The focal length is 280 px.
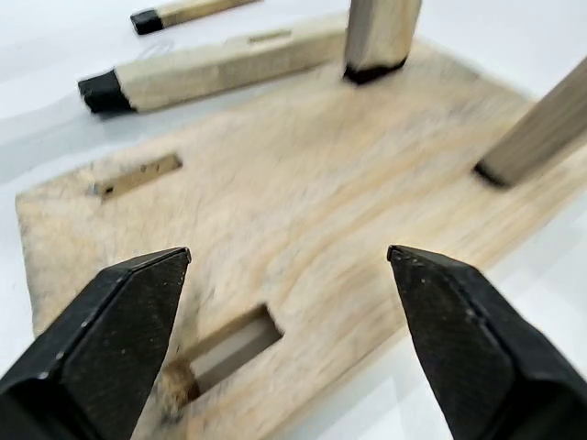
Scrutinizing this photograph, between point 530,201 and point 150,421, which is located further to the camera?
point 530,201

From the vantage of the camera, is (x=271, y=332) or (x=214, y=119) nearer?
(x=271, y=332)

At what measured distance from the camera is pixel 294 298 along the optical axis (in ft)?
0.341

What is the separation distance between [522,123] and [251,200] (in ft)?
0.395

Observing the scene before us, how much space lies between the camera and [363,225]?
0.120 m

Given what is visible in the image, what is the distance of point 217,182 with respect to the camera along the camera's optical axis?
0.434ft

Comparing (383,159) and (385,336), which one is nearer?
(385,336)

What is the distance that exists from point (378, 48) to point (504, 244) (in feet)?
0.422

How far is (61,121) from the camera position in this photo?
0.637ft

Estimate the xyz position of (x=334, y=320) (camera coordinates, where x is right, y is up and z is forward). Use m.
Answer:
(0.016, -0.029, 0.099)

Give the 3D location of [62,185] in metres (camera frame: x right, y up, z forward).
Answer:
(-0.109, 0.025, 0.134)

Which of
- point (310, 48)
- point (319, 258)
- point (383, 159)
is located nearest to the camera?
point (319, 258)

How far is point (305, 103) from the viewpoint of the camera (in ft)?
0.534

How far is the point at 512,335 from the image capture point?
0.053m

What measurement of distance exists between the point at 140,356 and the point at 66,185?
0.360ft

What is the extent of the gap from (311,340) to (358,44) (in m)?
0.166

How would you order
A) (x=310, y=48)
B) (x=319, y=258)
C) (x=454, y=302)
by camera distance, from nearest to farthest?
(x=454, y=302), (x=319, y=258), (x=310, y=48)

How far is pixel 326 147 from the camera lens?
0.144m

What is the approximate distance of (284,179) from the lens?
13.3 cm

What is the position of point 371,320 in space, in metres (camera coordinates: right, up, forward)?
(0.029, -0.029, 0.099)

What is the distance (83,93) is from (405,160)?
0.655 feet

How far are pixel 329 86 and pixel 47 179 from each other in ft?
0.584

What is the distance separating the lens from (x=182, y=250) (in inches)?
3.81
